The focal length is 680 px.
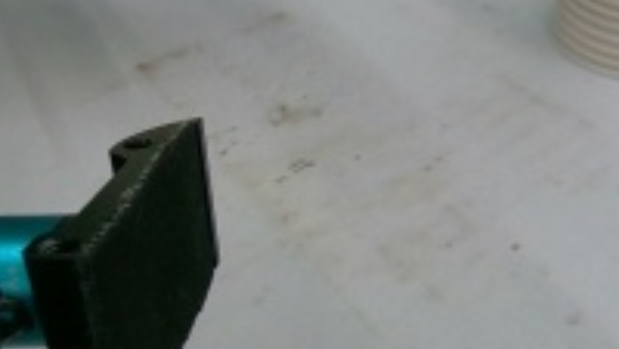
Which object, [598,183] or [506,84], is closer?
[598,183]

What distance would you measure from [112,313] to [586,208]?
186 millimetres

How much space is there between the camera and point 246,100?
283 mm

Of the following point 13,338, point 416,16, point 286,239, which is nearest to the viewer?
point 13,338

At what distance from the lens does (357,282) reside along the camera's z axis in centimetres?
20.9

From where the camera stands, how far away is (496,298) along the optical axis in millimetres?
199

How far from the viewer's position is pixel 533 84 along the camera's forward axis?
0.275m

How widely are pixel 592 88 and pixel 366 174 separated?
10.7 centimetres

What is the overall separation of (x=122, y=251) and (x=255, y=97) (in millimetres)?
206

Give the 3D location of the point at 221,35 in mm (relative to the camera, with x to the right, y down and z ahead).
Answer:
(-39, -64, 320)

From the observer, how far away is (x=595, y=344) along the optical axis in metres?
0.184

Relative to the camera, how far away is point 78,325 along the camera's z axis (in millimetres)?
73

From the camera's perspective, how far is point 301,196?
0.784 ft

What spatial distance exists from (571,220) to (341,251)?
0.078m

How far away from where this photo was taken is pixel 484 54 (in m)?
0.294

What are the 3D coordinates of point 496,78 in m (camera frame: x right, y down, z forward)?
(0.080, -0.041, 0.281)

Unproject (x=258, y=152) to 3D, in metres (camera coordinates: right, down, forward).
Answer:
(-0.018, -0.008, 0.257)

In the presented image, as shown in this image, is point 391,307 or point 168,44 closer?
point 391,307

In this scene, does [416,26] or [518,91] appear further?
[416,26]

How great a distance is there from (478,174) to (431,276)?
0.050 metres

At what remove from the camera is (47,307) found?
74 millimetres

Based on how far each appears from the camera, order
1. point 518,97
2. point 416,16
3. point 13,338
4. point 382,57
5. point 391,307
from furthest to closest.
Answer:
point 416,16, point 382,57, point 518,97, point 391,307, point 13,338
